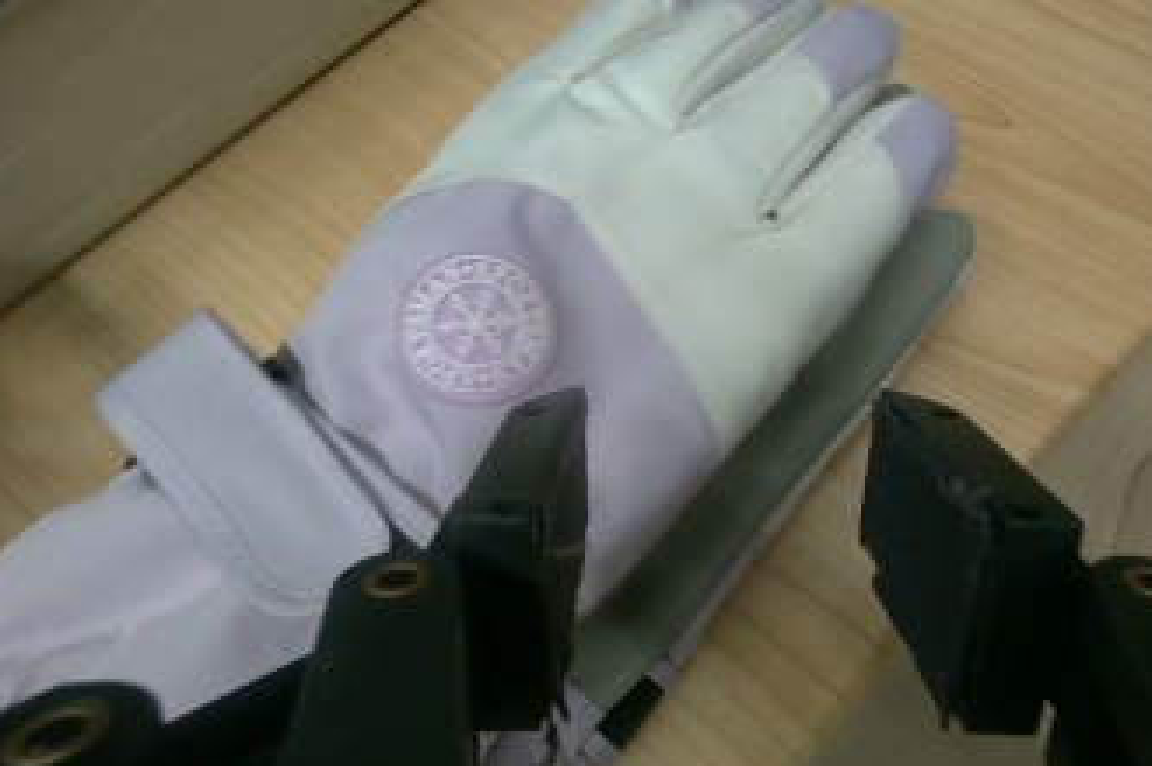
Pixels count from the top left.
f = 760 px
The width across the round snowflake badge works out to 28 mm.
